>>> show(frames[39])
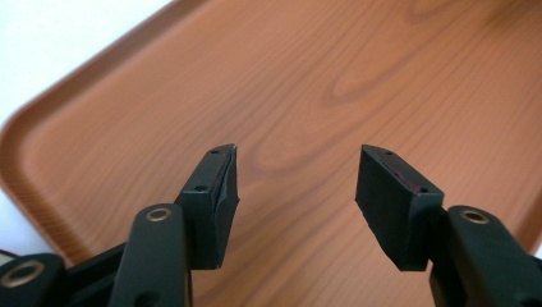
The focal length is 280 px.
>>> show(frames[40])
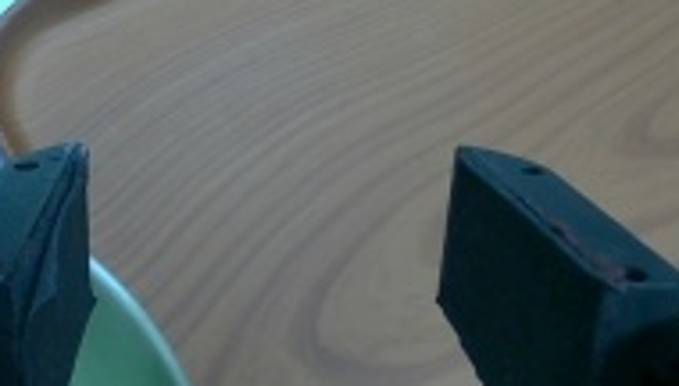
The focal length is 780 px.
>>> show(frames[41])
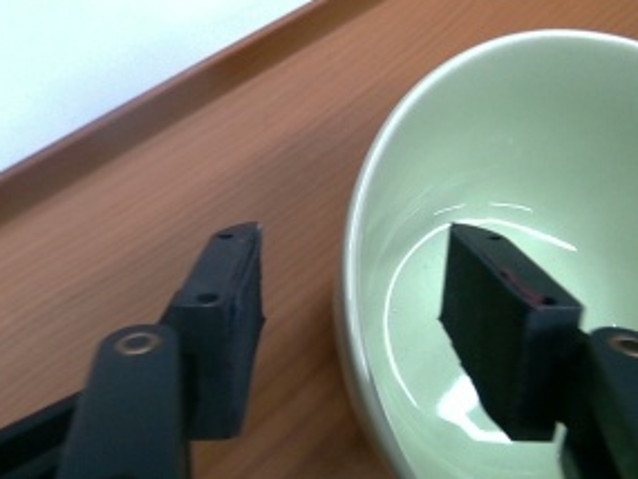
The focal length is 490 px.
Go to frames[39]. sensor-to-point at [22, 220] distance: 5.8 in
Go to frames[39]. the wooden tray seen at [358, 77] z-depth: 7.5 in
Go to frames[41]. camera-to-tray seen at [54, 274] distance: 5.0 in
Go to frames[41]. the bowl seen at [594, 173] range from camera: 5.6 in
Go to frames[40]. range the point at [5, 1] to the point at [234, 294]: 4.3 in
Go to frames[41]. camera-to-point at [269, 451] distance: 5.1 in
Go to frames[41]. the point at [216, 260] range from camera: 3.4 in
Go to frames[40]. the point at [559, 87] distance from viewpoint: 10.0 in
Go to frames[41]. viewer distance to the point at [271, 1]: 6.7 in
